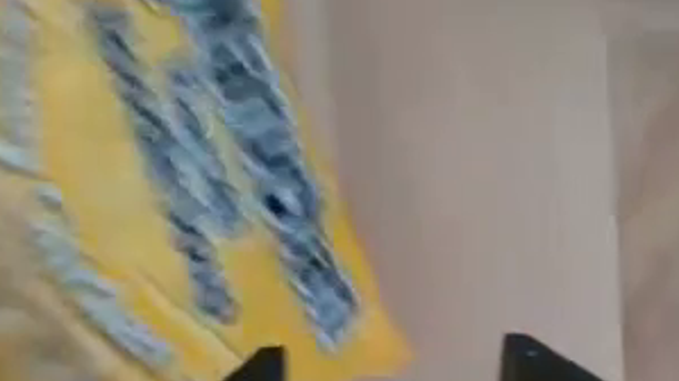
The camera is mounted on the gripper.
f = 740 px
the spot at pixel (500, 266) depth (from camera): 215 millimeters
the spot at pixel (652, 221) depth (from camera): 235 millimeters
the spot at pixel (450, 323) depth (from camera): 208 millimeters
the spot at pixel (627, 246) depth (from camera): 231 millimeters
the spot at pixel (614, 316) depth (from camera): 228 millimeters
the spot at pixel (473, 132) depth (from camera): 215 millimeters
